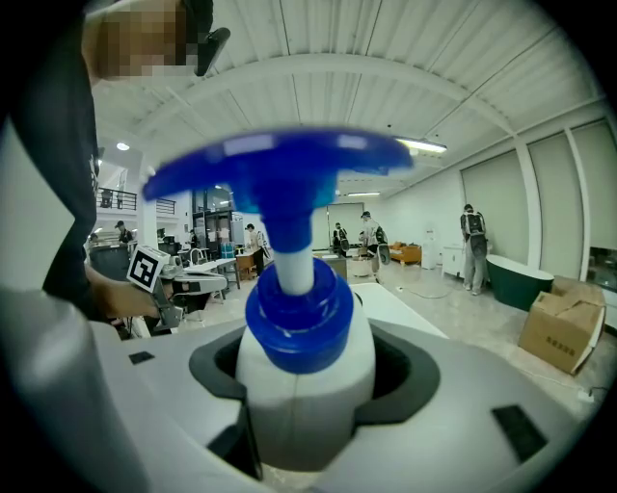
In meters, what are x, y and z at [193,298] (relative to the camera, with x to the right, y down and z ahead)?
(-0.248, 0.112, 0.246)

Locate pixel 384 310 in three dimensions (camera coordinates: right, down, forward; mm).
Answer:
(576, 514, 1032)

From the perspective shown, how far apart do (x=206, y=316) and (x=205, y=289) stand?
251.9cm

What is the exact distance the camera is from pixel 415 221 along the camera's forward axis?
158.15 inches

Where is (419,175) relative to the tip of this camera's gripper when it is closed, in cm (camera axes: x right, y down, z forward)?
(309.6, -206.2, 325.1)

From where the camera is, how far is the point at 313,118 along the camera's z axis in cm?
169.3

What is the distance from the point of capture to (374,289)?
1.448 meters

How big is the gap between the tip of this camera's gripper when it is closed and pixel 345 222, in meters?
5.132

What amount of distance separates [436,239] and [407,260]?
1.107m

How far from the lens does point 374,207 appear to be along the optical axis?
5.177m

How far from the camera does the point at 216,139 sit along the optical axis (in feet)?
5.732

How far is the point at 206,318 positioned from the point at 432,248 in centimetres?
524.5

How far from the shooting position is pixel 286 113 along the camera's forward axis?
1.537m

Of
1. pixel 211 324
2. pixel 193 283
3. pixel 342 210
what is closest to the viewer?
pixel 193 283

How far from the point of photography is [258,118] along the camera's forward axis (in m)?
1.561

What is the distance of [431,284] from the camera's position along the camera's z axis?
2.445m

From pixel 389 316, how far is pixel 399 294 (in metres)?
1.750

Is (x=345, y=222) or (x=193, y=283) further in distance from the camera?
(x=345, y=222)

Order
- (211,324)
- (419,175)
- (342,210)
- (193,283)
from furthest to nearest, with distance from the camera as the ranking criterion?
(342,210), (419,175), (211,324), (193,283)

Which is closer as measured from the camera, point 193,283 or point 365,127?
point 193,283

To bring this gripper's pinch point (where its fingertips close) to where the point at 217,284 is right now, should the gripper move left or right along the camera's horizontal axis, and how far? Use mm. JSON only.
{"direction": "left", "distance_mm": 176}

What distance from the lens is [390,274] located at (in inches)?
133.51

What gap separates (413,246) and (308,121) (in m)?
4.370

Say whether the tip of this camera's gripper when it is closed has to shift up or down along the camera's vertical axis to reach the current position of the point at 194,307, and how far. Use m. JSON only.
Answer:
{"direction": "down", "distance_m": 0.083}

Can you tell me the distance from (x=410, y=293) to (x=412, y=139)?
2.574m

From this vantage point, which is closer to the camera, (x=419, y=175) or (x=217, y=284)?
(x=217, y=284)

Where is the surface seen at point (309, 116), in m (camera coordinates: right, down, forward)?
(-0.023, -1.811, 1.628)
